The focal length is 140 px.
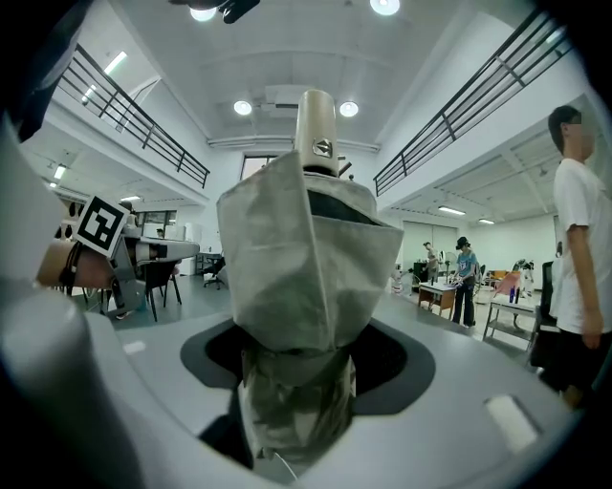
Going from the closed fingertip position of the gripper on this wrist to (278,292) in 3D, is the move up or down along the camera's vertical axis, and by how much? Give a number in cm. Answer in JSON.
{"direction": "up", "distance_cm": 2.6}

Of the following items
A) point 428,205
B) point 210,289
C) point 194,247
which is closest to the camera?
point 194,247

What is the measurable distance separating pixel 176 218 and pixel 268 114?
15.207ft

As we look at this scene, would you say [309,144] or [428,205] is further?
[428,205]

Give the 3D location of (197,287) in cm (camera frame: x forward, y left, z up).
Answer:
(263.1, 238.1, -107.7)

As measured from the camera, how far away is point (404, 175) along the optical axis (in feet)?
9.488

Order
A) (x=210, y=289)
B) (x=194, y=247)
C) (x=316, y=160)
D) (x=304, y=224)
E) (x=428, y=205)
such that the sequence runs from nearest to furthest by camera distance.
1. (x=304, y=224)
2. (x=316, y=160)
3. (x=194, y=247)
4. (x=210, y=289)
5. (x=428, y=205)

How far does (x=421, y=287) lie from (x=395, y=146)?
353.7 centimetres

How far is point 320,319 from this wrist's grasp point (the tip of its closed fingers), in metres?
0.039

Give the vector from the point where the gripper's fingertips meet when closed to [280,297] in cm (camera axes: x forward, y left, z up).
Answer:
(-3.7, 0.6, 2.3)

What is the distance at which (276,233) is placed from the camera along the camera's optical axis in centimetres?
7.1

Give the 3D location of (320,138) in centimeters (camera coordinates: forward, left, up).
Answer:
(10.5, -1.2, 8.3)

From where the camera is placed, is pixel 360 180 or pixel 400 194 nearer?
pixel 400 194

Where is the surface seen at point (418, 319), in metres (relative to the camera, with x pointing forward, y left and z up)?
(1.744, -1.733, -1.257)

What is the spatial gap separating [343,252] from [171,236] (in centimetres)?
519.1

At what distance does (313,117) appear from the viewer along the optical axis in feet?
0.348

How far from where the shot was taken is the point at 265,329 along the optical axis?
73mm

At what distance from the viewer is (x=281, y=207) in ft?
0.231

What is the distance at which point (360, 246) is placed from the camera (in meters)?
0.077

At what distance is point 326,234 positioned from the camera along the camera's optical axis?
0.075m

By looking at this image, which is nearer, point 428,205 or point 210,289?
point 210,289

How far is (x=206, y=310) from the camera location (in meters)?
1.753

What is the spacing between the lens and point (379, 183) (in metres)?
4.071

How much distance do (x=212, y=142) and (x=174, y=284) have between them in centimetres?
474.2

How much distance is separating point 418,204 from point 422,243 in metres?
1.434

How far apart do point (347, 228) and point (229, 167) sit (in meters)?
5.486

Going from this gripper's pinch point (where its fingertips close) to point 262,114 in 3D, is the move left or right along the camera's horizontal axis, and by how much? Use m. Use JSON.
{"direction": "left", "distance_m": 1.332}
